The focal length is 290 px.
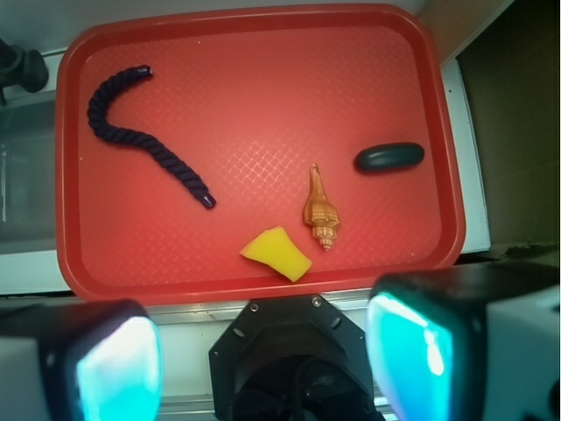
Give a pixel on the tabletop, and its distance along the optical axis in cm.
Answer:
(180,351), 29.2 cm

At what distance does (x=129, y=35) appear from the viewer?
1.003 ft

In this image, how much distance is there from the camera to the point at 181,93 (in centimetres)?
31.0

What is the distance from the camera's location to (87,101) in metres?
0.307

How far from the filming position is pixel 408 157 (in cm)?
29.3

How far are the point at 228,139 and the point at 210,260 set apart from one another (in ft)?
0.420

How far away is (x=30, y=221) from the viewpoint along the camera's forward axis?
30.4cm

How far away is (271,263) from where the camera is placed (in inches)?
11.17

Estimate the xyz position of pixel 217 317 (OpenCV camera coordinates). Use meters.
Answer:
(-0.050, 0.106, 0.294)

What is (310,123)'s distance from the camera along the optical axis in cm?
31.0

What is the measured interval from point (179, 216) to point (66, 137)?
5.84 inches

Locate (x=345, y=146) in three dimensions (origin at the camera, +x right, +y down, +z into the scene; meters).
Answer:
(0.085, -0.074, 0.309)

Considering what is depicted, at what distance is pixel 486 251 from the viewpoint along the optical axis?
309mm

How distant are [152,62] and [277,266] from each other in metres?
0.260

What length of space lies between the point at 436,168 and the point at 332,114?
0.128 metres
